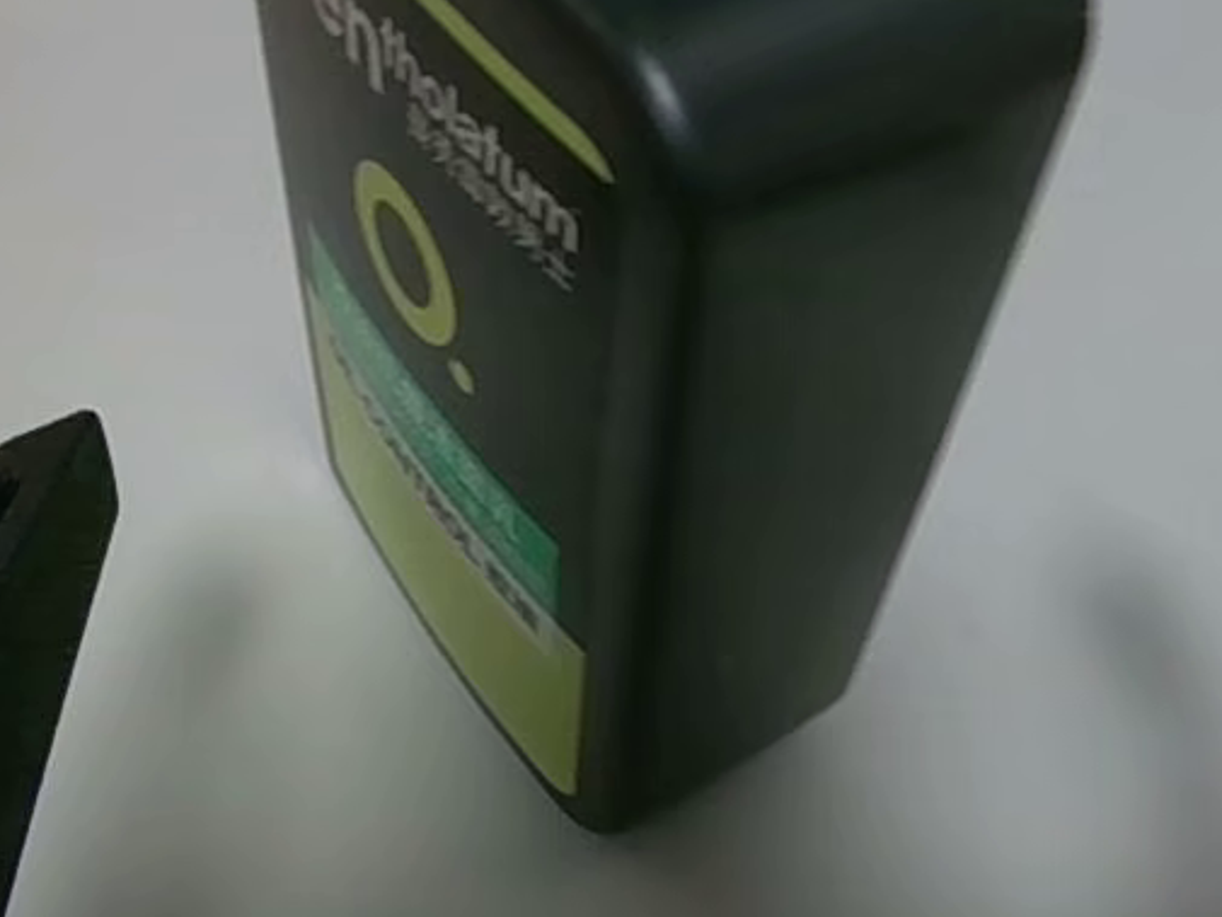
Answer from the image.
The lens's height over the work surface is 15.9 centimeters.
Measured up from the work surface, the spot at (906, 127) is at 9.7 centimeters.
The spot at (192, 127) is 0.0 centimeters above the work surface.
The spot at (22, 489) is 7.2 centimeters above the work surface.
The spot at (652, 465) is 7.0 centimeters above the work surface.
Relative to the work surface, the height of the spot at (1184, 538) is 0.0 centimeters.
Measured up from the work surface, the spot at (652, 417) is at 7.6 centimeters.
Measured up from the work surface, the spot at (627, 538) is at 6.0 centimeters.
